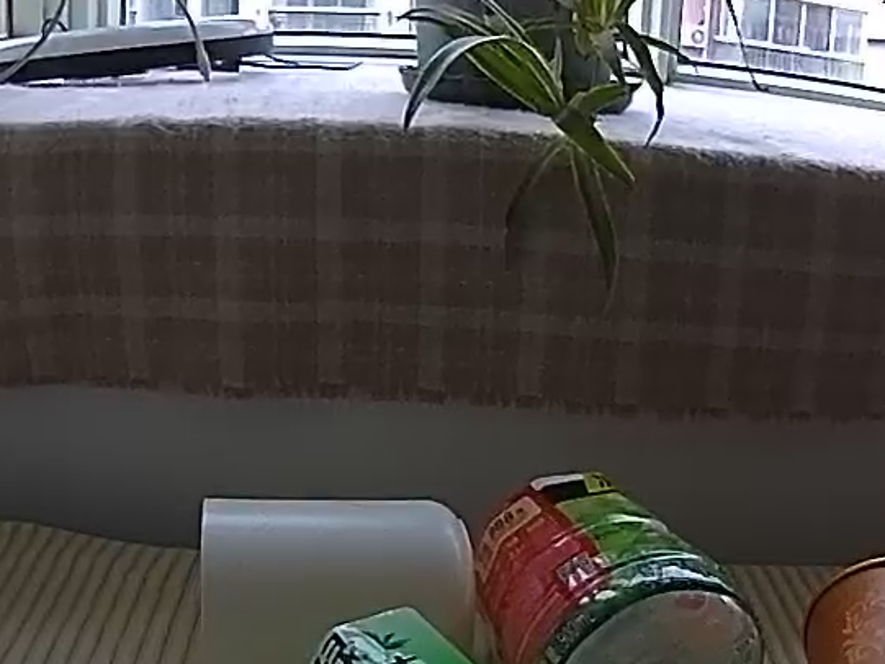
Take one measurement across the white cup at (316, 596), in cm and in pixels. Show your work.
True size ~ 9.5 cm
Edges: (198, 596), (473, 596)
Size in pixels = 473 - 198 = 275 px
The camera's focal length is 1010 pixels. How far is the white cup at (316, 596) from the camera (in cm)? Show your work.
Distance = focal length * true size / size in pixels = 1010 * 9.5 / 275 = 34.9 cm
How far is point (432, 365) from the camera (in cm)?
48.4
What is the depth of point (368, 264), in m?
0.46
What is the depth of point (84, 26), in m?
1.10
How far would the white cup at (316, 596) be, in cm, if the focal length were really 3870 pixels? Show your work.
Distance = focal length * true size / size in pixels = 3870 * 9.5 / 275 = 133.7 cm
